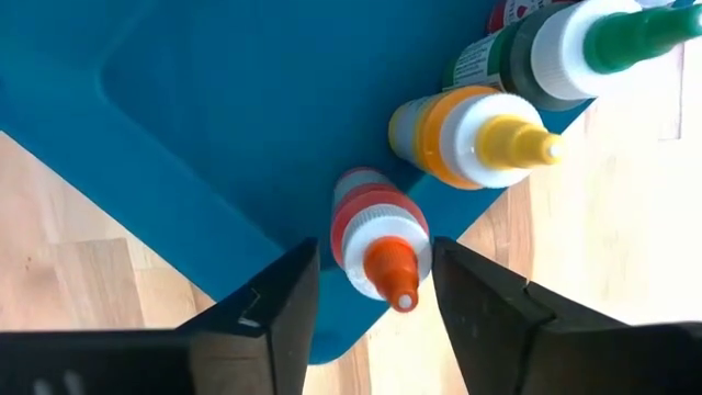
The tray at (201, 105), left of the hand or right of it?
left

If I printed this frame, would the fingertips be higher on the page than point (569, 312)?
yes

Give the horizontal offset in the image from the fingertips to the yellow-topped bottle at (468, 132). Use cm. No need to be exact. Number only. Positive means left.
-2

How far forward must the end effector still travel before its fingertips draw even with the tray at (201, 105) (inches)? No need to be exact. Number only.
4

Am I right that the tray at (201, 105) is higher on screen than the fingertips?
yes

